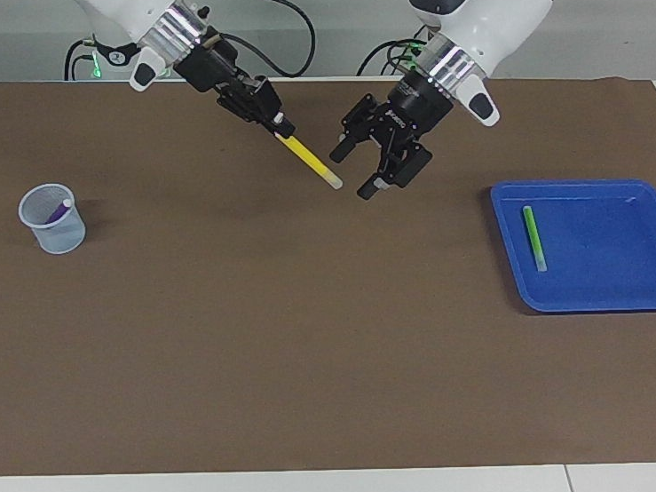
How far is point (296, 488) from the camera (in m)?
0.769
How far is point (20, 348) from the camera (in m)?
0.879
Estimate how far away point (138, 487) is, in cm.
76.8
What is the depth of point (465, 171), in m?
1.099
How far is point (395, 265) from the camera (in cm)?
97.7
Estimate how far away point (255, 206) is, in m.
1.045
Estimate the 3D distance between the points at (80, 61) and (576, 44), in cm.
173.4
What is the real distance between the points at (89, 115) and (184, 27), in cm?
60.3
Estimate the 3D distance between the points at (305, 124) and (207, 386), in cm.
57.3
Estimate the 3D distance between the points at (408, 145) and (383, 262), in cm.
33.1
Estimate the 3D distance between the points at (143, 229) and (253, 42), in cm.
111.7
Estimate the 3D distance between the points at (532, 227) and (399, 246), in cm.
25.2
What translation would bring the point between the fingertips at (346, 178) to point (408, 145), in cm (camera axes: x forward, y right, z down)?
-4.3, 7.7, -4.2
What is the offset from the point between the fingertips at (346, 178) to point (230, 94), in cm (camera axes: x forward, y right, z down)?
-4.4, -15.6, -10.8
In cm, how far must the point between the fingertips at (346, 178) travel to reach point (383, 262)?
28.6
